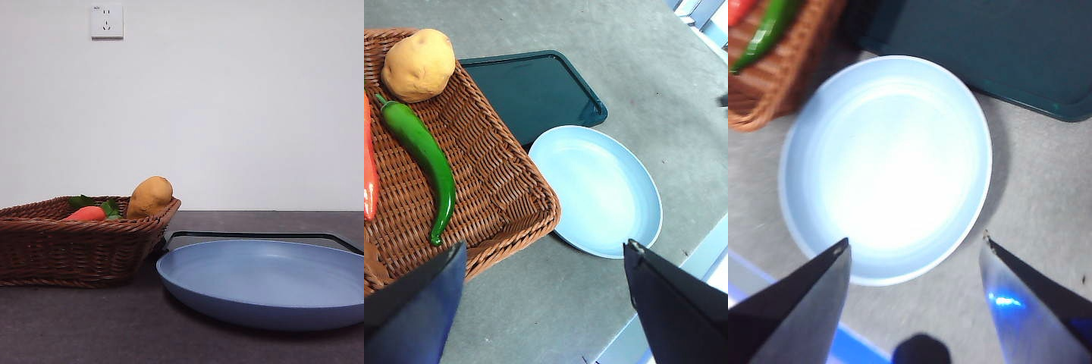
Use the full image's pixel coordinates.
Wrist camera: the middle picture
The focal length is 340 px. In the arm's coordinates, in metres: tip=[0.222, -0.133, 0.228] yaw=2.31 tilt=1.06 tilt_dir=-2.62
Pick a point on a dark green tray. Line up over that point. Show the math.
Dark green tray: at (532, 90)
Where the gripper would land: (455, 363)
Offset right in the image ≈ 0.058 m
Offset up in the image ≈ 0.376 m
Image right, in the arm's axes = (cos(yaw), sin(yaw)) = (cos(2.31), sin(2.31)) = (-0.674, 0.739)
Image up, in the arm's axes = (-sin(yaw), cos(yaw)) = (-0.739, -0.674)
Move = offset right · image right + offset up · image up = 0.058 · (-0.674, 0.739) + 0.376 · (-0.739, -0.674) = (-0.317, -0.211) m
Goal = tip + move = (0.222, -0.133) + (-0.317, -0.211) = (-0.095, -0.344) m
Length of the move = √((-0.317)² + (-0.211)²) = 0.381 m
Lined up before the move (within 0.02 m)? 0.381 ≥ 0.02, so no
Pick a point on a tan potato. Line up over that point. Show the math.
Tan potato: at (417, 65)
Where the gripper would land: (455, 363)
Offset right in the image ≈ -0.091 m
Offset up in the image ≈ 0.256 m
Image right, in the arm's axes = (cos(yaw), sin(yaw)) = (cos(2.31), sin(2.31)) = (-0.674, 0.739)
Image up, in the arm's axes = (-sin(yaw), cos(yaw)) = (-0.739, -0.674)
Move = offset right · image right + offset up · image up = -0.091 · (-0.674, 0.739) + 0.256 · (-0.739, -0.674) = (-0.128, -0.240) m
Goal = tip + move = (0.222, -0.133) + (-0.128, -0.240) = (0.094, -0.373) m
Length of the move = √((-0.128)² + (-0.240)²) = 0.272 m
Lined up before the move (within 0.02 m)? 0.272 ≥ 0.02, so no
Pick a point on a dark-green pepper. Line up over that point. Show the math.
Dark-green pepper: at (422, 161)
Where the gripper would land: (455, 363)
Offset right in the image ≈ -0.066 m
Offset up in the image ≈ 0.174 m
Image right, in the arm's axes = (cos(yaw), sin(yaw)) = (cos(2.31), sin(2.31)) = (-0.674, 0.739)
Image up, in the arm's axes = (-sin(yaw), cos(yaw)) = (-0.739, -0.674)
Move = offset right · image right + offset up · image up = -0.066 · (-0.674, 0.739) + 0.174 · (-0.739, -0.674) = (-0.084, -0.166) m
Goal = tip + move = (0.222, -0.133) + (-0.084, -0.166) = (0.138, -0.299) m
Length of the move = √((-0.084)² + (-0.166)²) = 0.186 m
Lined up before the move (within 0.02 m)? 0.186 ≥ 0.02, so no
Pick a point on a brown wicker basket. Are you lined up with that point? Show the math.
Brown wicker basket: at (503, 199)
Where the gripper would land: (455, 363)
Offset right in the image ≈ 0.024 m
Offset up in the image ≈ 0.160 m
Image right, in the arm's axes = (cos(yaw), sin(yaw)) = (cos(2.31), sin(2.31)) = (-0.674, 0.739)
Image up, in the arm's axes = (-sin(yaw), cos(yaw)) = (-0.739, -0.674)
Move = offset right · image right + offset up · image up = 0.024 · (-0.674, 0.739) + 0.160 · (-0.739, -0.674) = (-0.134, -0.090) m
Goal = tip + move = (0.222, -0.133) + (-0.134, -0.090) = (0.088, -0.223) m
Length of the move = √((-0.134)² + (-0.090)²) = 0.161 m
Lined up (within 0.02 m)? 0.161 ≥ 0.02, so no
